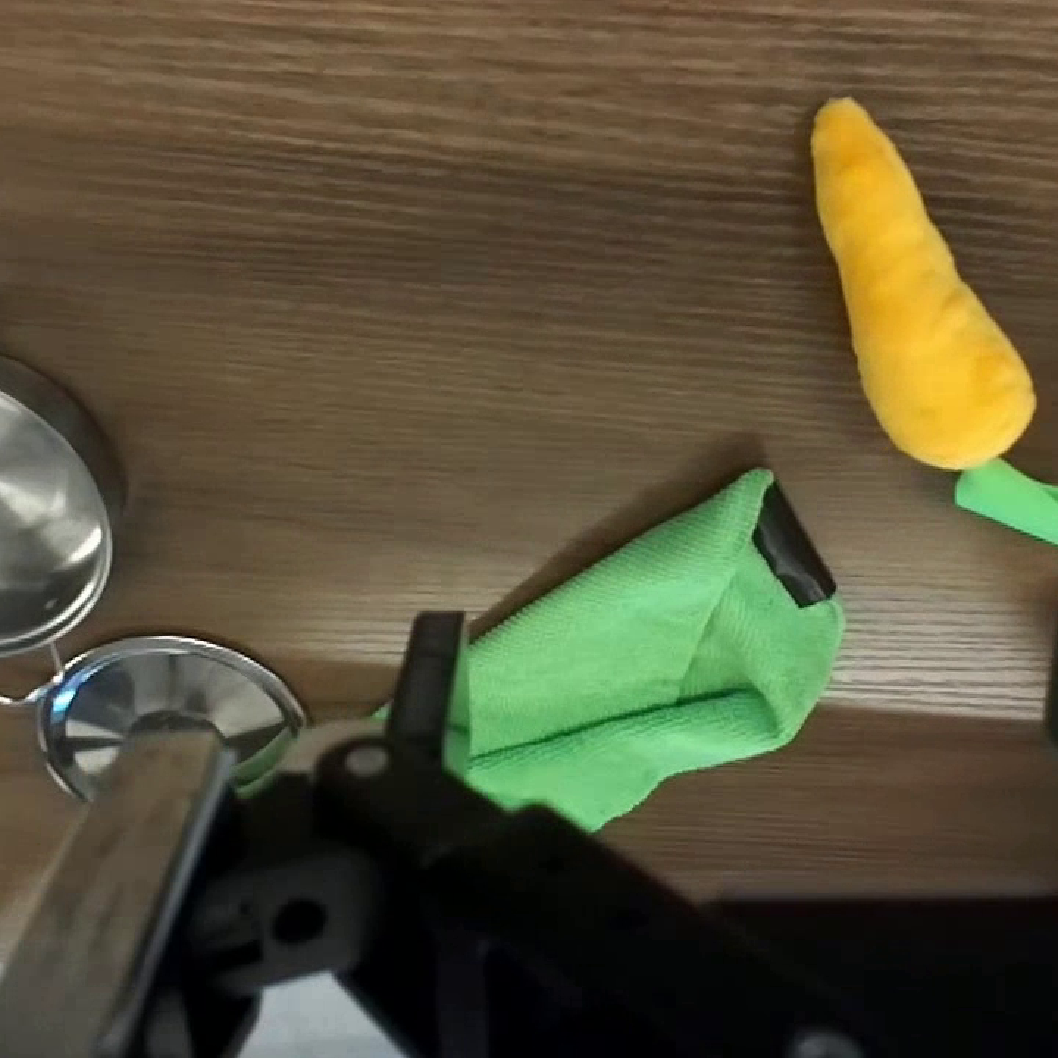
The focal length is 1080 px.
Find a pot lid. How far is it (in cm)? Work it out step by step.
Pixel: (153, 681)
Edges: (39, 731), (288, 688)
Apparent size = √((288 - 39)² + (731 - 688)²) = 253 px
True size ≈ 9.3 cm
Depth = focal length × true size / apparent size = 1080 × 9.3 / 253 = 39.7 cm
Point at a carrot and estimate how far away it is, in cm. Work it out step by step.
Pixel: (938, 357)
Edges: (813, 160), (991, 459)
Apparent size = √((991 - 813)² + (459 - 160)²) = 348 px
True size ≈ 9.3 cm
Depth = focal length × true size / apparent size = 1080 × 9.3 / 348 = 28.9 cm
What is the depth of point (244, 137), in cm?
29.1
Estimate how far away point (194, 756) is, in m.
0.112
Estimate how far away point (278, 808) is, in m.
0.113
